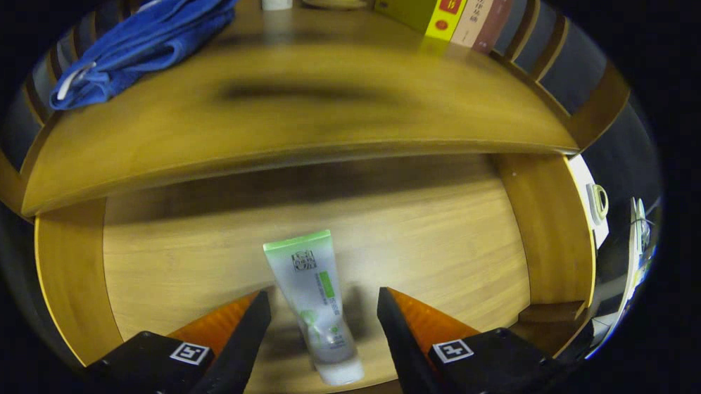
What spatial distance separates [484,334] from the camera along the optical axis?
69 millimetres

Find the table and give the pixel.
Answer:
(306, 119)

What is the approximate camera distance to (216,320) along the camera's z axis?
8.8 centimetres

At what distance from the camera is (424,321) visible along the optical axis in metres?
0.097

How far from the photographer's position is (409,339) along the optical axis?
0.083m

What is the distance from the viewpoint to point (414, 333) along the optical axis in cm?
8.6

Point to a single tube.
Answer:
(315, 307)

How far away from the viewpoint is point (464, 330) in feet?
0.270

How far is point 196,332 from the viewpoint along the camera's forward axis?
71 mm

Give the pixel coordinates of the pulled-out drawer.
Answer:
[165,274]

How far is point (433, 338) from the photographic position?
7.9 centimetres

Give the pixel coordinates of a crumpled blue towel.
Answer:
[151, 42]
